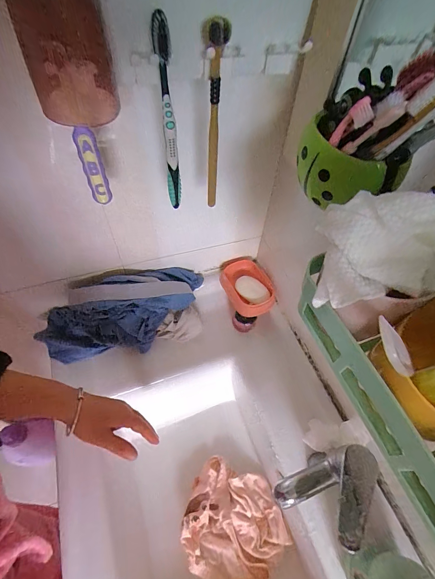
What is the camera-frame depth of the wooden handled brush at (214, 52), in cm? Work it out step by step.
Edge pixels: (214, 16), (214, 207)
Physical span across the line of sight ≈ 20.4 cm
Span in the image = 207 − 16 = 191 px
Focal length ≈ 290 px
Distance = focal length × physical span / span in the image = 290 × 20.4 / 191 = 31.0 cm
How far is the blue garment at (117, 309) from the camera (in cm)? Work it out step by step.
Edge pixels: (34, 337), (202, 277)
Physical span across the line of sight ≈ 34.7 cm
Span in the image = √((202 − 34)² + (337 − 277)²) = 178 px
Distance = focal length × physical span / span in the image = 290 × 34.7 / 178 = 56.5 cm
